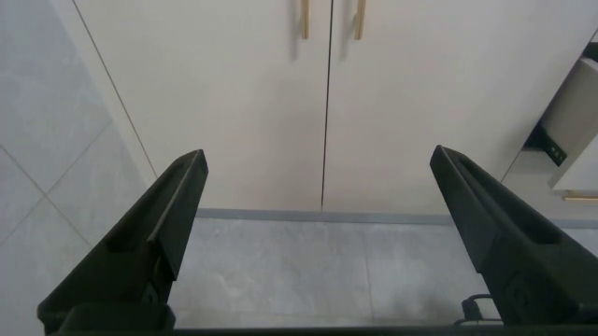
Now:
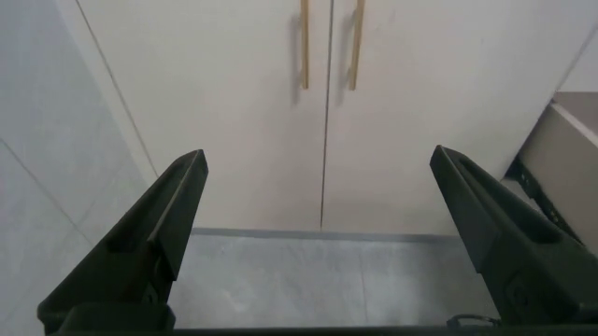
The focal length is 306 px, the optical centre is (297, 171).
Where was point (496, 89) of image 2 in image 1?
[519, 40]
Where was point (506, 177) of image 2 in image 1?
[526, 149]
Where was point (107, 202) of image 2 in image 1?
[87, 172]
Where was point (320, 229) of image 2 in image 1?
[321, 209]
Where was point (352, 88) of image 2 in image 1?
[357, 37]
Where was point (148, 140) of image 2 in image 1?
[132, 106]
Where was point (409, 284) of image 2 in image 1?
[416, 268]
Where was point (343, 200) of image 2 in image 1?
[346, 175]
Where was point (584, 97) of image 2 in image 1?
out of view
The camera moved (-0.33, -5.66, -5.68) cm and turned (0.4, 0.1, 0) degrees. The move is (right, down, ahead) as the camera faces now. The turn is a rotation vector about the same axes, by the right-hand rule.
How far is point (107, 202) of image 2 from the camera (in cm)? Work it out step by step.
Same point in image 1: (87, 172)
Lens distortion: small
Without the rotation = (87, 172) rotated by (-0.4, -0.1, 0) degrees = (86, 174)
Shift in y = 174 − 202 = -28 px
Pixels from centre = 174 − 171 = 3 px
Depth = (focal length × move down − pixels from centre × move ahead) ÷ shift = (306 × (-5.66) − 3 × (-5.68)) ÷ (-28) = (-1731.96 − (-17.04)) ÷ (-28) = -1714.92 ÷ (-28) = 61.2 cm
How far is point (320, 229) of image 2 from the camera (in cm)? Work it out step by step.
Same point in image 1: (321, 209)
Lens distortion: small
Without the rotation = (321, 209) rotated by (-0.4, -0.1, 0) degrees = (320, 211)
Shift in y = 211 − 229 = -18 px
Pixels from centre = 211 − 171 = 40 px
Depth = (focal length × move down − pixels from centre × move ahead) ÷ shift = (306 × (-5.66) − 40 × (-5.68)) ÷ (-18) = (-1731.96 − (-227.2)) ÷ (-18) = -1504.76 ÷ (-18) = 83.6 cm
